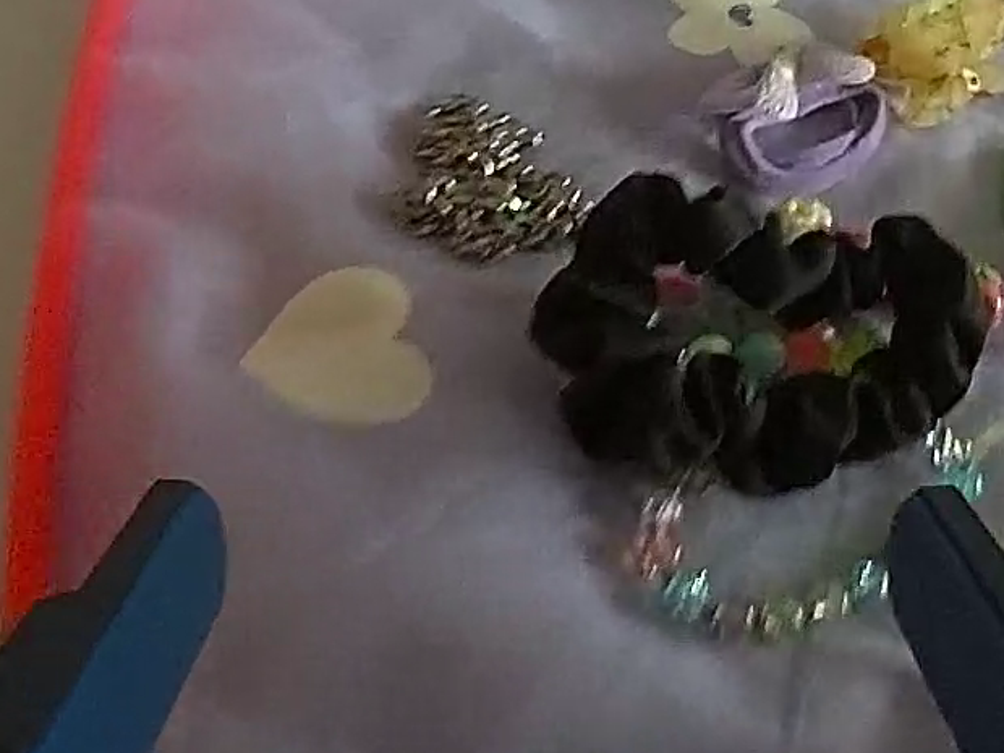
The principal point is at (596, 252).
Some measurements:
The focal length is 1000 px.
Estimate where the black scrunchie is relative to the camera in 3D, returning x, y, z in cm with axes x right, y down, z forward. 1.6, 3.0, 16.9
